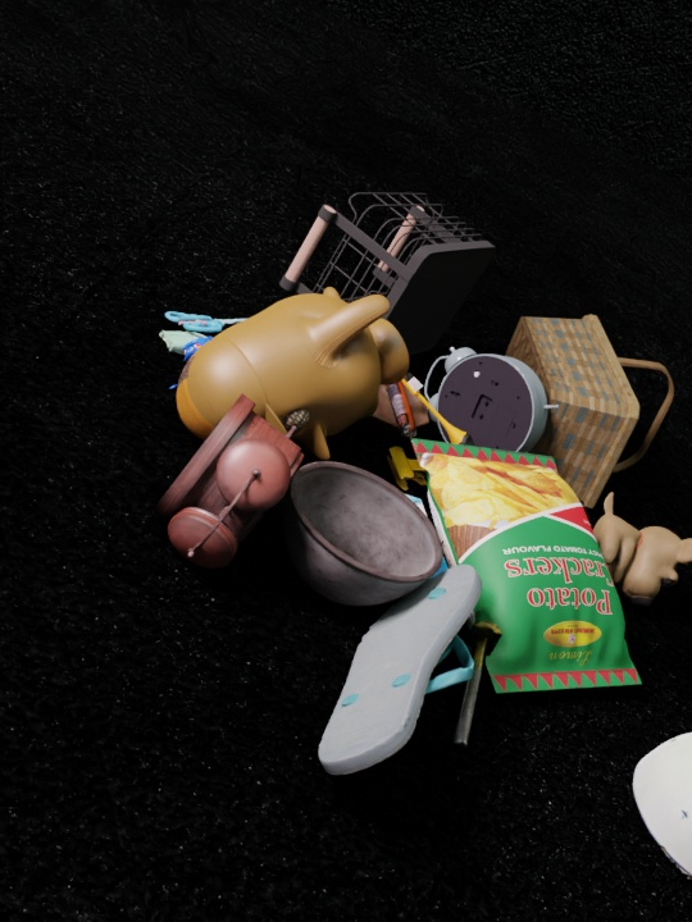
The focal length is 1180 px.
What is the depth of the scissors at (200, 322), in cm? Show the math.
Edge pixels: (164, 313), (241, 322)
Real size across the view ≈ 8.3 cm
Size in pixels = sqrt((241 - 164)^2 + (322 - 313)^2) = 78 px
Depth = focal length * real size / size in pixels = 1180 * 8.3 / 78 = 125.6 cm
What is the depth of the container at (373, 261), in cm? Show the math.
Edge pixels: (312, 221), (464, 304)
Real size across the view ≈ 20.8 cm
Size in pixels = sqrt((464 - 312)^2 + (304 - 221)^2) = 173 px
Depth = focal length * real size / size in pixels = 1180 * 20.8 / 173 = 141.9 cm
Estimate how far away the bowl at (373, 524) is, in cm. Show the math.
Edge pixels: (286, 536), (437, 536)
Real size across the view ≈ 12.9 cm
Size in pixels = 437 - 286 = 151 px
Depth = focal length * real size / size in pixels = 1180 * 12.9 / 151 = 100.8 cm
